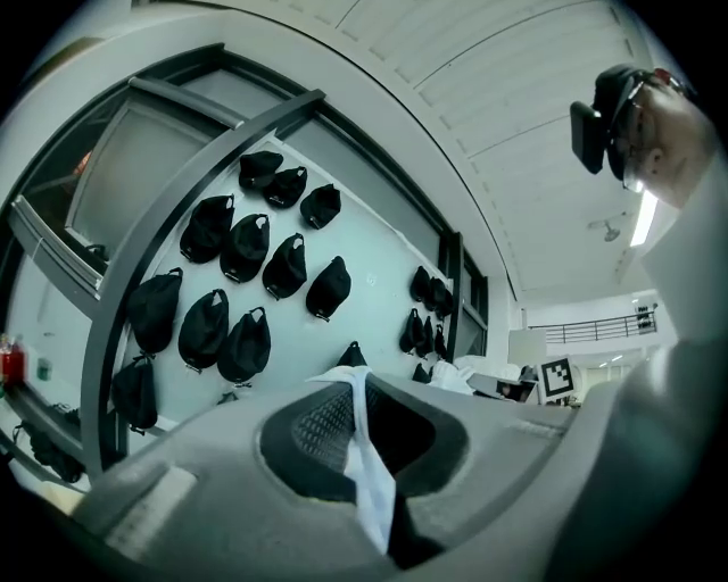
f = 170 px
**Question:** what's the real distance the spot at pixel 422,192 to the spot at pixel 279,374
Measure in m. Roughly is fine. Tell me briefly.
**Answer:** Just about 1.61 metres.

**Question:** What distance is there between the spot at pixel 429,177 and the spot at pixel 415,188 (m)? Roughly is fine. Tell me briefly.
**Answer:** Best guess: 0.14 metres.

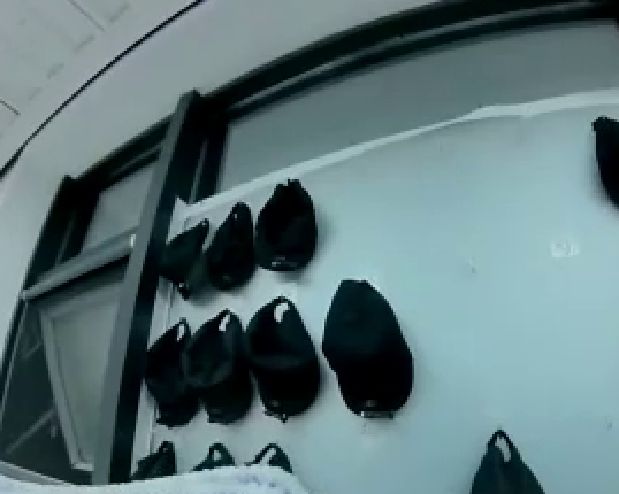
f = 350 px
**Question:** what's the real distance the spot at pixel 35,150 to the spot at pixel 279,274
Measure in m. Roughly is fine. Tell me briefly.
**Answer:** Just about 1.66 metres.

**Question:** What distance is there between the spot at pixel 3,164 and the spot at pixel 5,318 (m)? Roughly is fine. Tell me briefly.
**Answer:** Best guess: 1.04 metres.

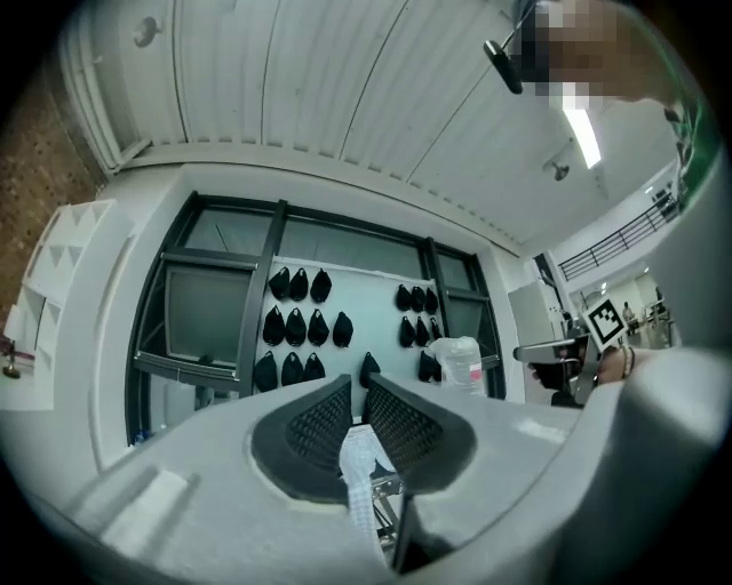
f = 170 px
**Question:** what's the real distance the spot at pixel 486,176 to the spot at pixel 394,198
Measure in m. Roughly is fine. Tell me briefly.
**Answer:** Just about 1.12 metres.

**Question:** What distance is there between the spot at pixel 422,274 and the spot at pixel 343,166 (m)? Roughly is fine. Tell me briefly.
**Answer:** Best guess: 1.44 metres.

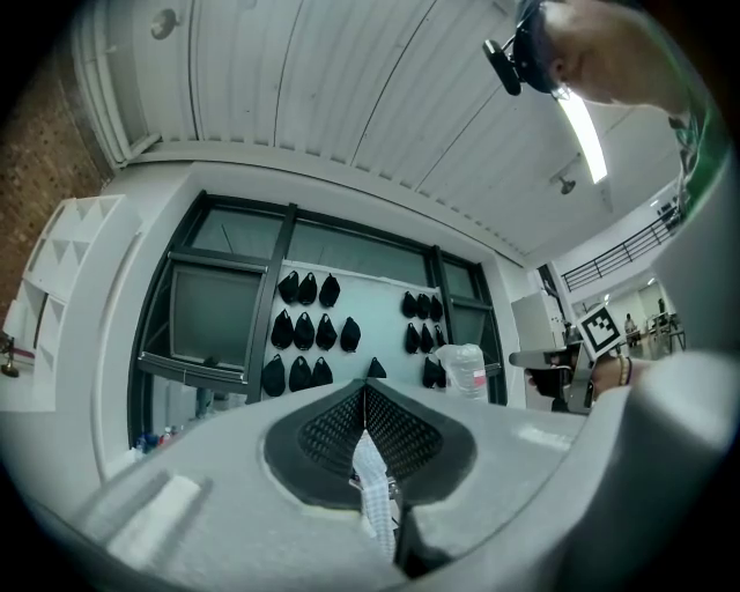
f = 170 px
**Question:** what's the real distance the spot at pixel 357,259 to the spot at pixel 253,217
Measure in m. Roughly is fine. Tell me briefly.
**Answer:** Just about 1.14 metres.

**Question:** What distance is there between the spot at pixel 433,154 and the spot at pixel 415,259 (m)? Roughly is fine. Tell me briefly.
**Answer:** Best guess: 1.18 metres.

